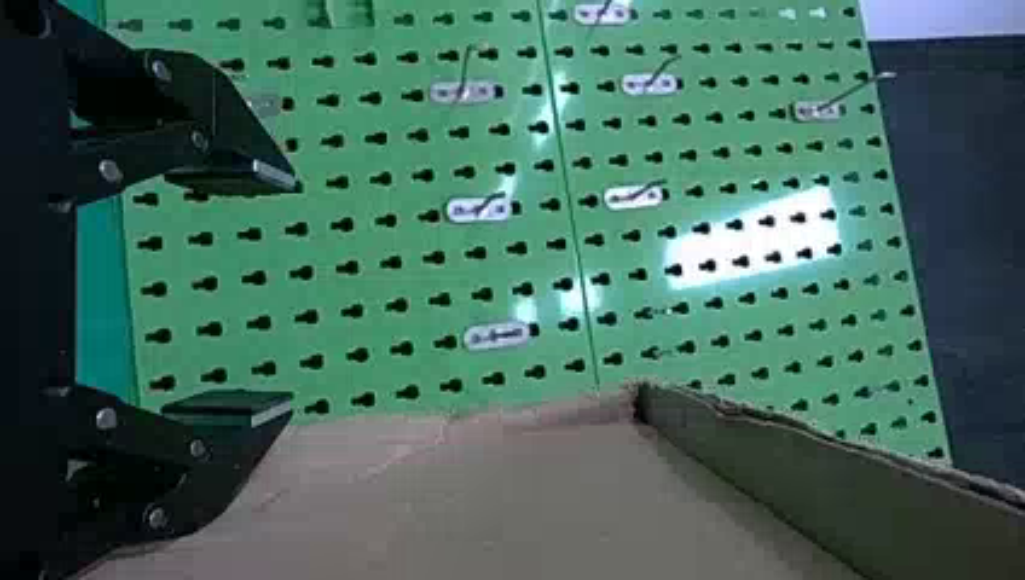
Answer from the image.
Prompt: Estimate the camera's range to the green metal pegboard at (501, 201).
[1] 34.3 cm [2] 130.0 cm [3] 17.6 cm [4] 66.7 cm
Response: 4

